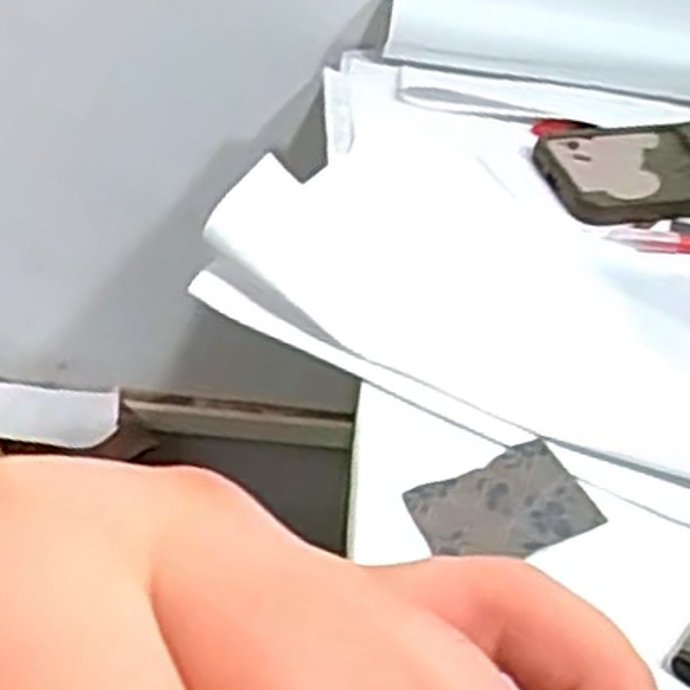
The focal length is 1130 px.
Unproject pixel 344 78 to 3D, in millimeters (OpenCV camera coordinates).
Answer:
(0, -161, 698)

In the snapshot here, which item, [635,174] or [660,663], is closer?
[660,663]

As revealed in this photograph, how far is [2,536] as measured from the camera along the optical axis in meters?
0.125

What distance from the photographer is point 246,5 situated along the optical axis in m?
0.791

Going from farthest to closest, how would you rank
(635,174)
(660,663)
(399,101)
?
1. (399,101)
2. (635,174)
3. (660,663)

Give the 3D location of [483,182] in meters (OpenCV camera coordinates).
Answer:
(0.078, -0.091, 0.638)

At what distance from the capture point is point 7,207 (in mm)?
824

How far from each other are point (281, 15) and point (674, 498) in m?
0.483

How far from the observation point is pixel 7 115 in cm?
75.7

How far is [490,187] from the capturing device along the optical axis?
24.91 inches

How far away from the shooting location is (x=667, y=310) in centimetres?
52.9

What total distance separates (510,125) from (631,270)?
153 millimetres

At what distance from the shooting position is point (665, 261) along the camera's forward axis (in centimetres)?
56.1

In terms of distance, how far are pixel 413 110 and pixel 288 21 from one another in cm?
15.9

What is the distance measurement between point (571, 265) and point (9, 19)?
1.219 feet

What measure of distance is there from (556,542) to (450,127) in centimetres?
32.3

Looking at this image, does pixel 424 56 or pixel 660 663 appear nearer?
pixel 660 663

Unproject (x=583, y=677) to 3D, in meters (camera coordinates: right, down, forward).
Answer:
(0.032, 0.044, 0.147)

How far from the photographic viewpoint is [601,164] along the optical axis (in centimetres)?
62.8

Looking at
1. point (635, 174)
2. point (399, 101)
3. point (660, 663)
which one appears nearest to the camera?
point (660, 663)

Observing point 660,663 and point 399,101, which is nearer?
point 660,663

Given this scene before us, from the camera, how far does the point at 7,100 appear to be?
0.749 meters

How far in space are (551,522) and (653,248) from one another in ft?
0.696
